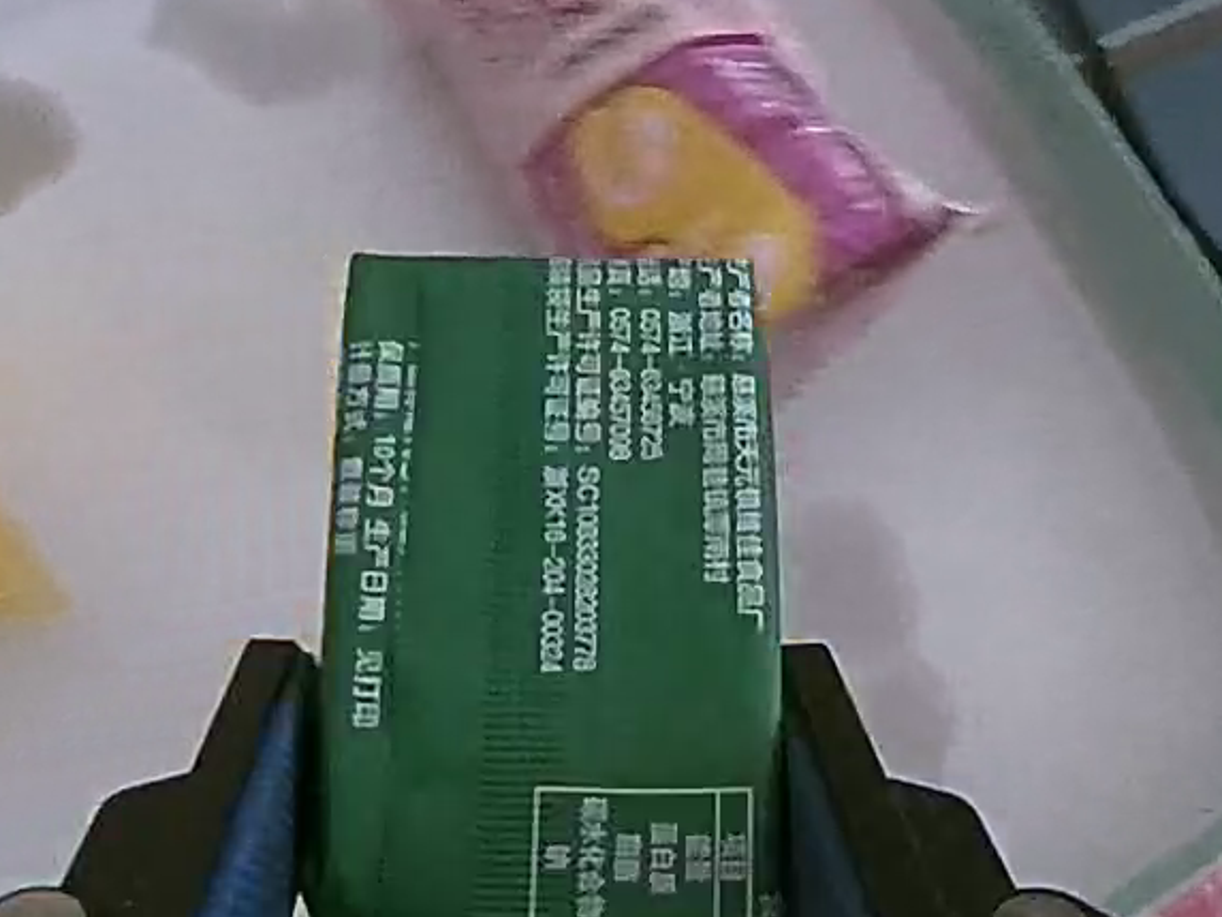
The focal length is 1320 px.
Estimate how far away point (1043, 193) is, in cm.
20.8
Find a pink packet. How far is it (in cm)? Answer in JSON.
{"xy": [586, 13], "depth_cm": 19.2}
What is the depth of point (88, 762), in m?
0.193
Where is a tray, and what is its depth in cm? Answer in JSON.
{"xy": [1073, 544], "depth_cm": 19.1}
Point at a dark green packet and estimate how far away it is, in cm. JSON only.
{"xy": [552, 631], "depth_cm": 11.0}
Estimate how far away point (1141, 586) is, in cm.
18.7
